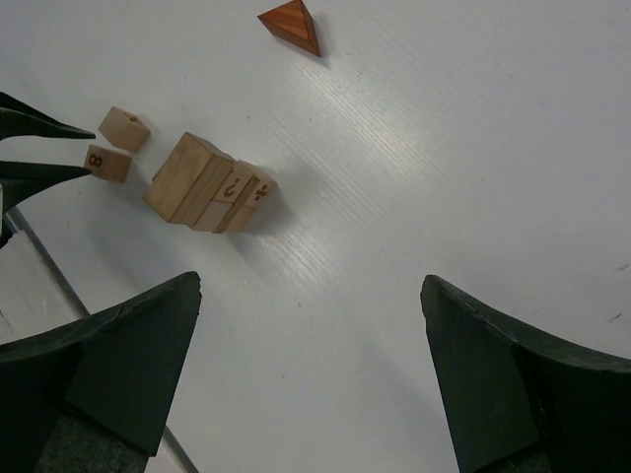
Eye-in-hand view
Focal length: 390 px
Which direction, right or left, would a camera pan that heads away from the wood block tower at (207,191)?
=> right
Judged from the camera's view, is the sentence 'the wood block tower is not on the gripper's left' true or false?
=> false
